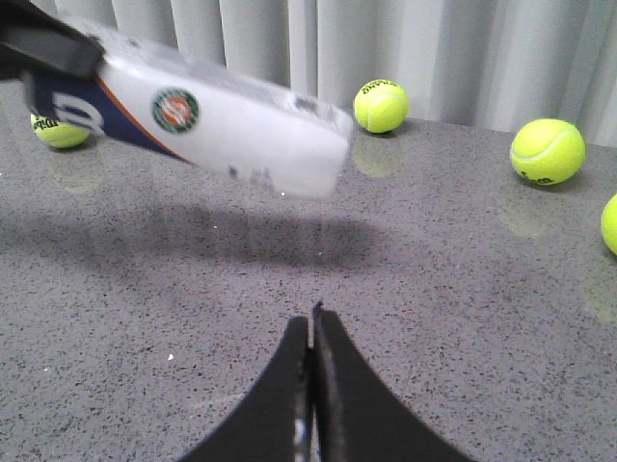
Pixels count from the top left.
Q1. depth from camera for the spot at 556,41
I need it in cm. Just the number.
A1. 55.9

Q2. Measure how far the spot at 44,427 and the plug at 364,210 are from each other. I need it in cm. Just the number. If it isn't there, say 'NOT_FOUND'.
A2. NOT_FOUND

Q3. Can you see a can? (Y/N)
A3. Y

